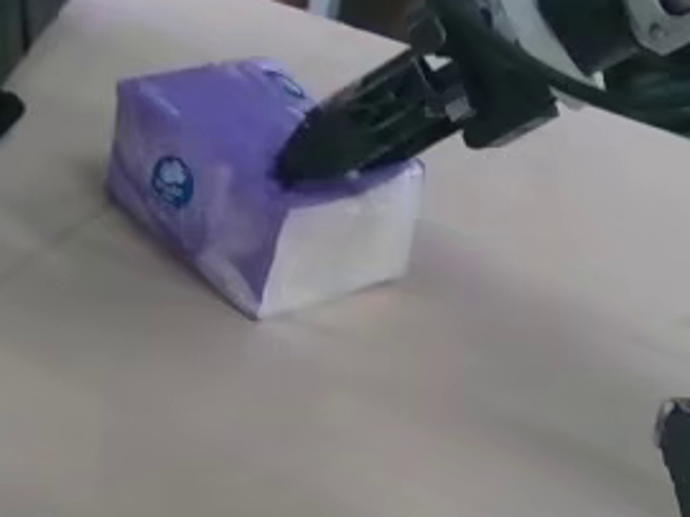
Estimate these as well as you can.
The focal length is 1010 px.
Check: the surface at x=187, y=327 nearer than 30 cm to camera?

no

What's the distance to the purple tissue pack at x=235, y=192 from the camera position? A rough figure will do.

The depth is 38 cm.

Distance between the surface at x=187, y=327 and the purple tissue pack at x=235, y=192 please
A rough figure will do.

roughly 5 cm

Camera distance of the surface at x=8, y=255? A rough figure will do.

Approximately 40 cm.

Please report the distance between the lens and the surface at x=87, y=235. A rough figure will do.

Its depth is about 42 cm.

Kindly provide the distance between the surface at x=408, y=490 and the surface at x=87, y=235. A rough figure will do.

Estimated: 19 cm.

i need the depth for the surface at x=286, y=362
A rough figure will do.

Roughly 37 cm from the viewpoint.

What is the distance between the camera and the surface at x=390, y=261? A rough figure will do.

The camera is 43 cm from the surface at x=390, y=261.

